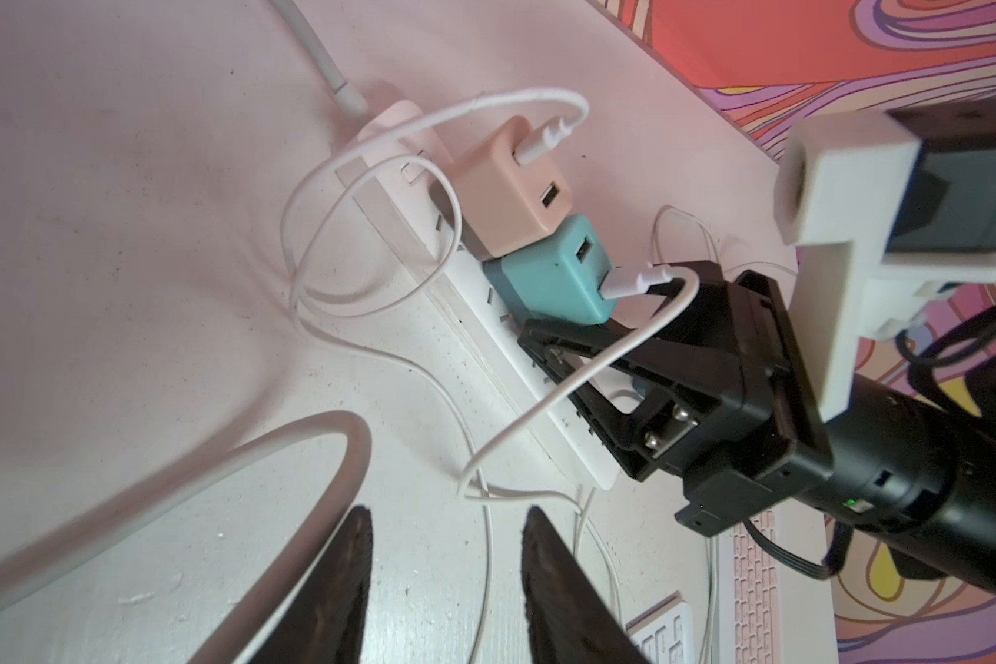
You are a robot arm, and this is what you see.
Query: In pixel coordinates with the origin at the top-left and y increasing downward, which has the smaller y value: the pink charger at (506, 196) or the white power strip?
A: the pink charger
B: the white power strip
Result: A
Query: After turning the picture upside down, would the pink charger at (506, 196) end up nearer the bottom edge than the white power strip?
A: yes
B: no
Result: A
